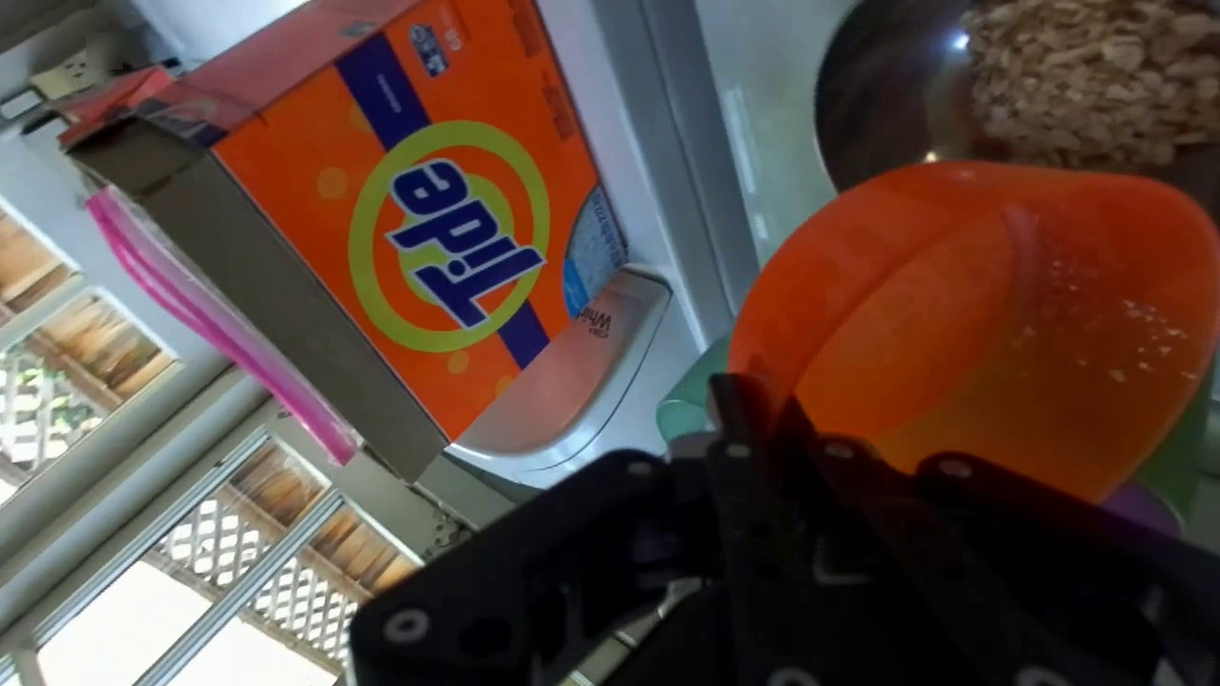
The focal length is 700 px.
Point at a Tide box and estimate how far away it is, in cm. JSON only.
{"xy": [370, 139], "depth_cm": 34.2}
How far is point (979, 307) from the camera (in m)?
0.20
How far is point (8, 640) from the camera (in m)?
1.05
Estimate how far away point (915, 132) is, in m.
0.25
